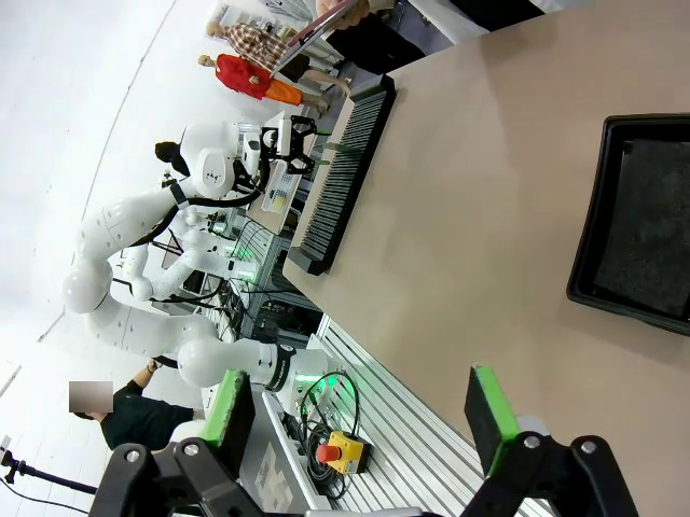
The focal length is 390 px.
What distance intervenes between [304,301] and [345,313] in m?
1.469

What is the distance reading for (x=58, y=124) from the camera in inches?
140.57

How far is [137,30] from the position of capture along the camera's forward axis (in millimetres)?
3733

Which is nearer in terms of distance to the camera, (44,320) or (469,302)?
(469,302)

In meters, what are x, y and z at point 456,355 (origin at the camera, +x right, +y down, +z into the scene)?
(0.135, 0.112, 0.457)

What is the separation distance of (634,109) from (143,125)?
4988 millimetres

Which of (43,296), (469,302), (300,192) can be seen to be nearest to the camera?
(469,302)

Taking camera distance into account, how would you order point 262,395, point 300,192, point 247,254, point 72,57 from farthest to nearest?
point 72,57
point 247,254
point 300,192
point 262,395

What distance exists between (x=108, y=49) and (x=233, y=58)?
5.545 feet

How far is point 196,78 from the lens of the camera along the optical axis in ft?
14.036

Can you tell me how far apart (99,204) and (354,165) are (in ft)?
14.715

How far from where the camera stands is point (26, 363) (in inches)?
113.67

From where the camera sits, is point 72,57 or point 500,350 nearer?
point 500,350

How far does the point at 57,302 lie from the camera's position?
4013 mm

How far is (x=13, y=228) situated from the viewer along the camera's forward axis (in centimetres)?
353.6

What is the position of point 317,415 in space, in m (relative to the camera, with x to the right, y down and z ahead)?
(-0.077, 0.393, 0.965)

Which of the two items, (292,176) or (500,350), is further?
(292,176)

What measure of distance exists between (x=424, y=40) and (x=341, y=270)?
9.349 feet

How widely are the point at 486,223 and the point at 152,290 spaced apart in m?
1.827

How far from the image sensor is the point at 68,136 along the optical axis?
3.674 meters

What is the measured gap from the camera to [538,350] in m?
0.357

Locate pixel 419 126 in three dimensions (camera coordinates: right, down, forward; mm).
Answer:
(138, -263, 694)

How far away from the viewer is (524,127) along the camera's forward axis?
17.91 inches
